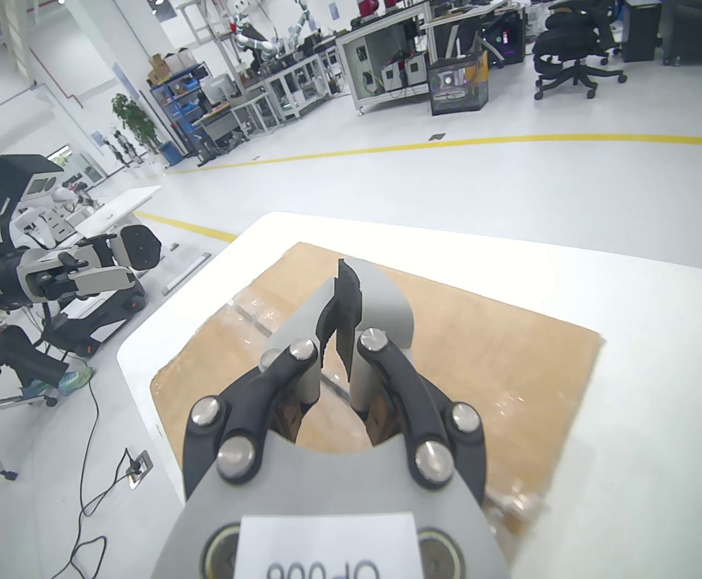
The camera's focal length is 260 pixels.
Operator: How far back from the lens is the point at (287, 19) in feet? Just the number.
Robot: 14.9
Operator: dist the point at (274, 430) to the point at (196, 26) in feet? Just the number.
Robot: 22.5
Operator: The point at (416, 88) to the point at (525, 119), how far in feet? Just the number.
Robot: 4.6
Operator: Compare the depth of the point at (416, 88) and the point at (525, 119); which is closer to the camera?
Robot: point at (525, 119)
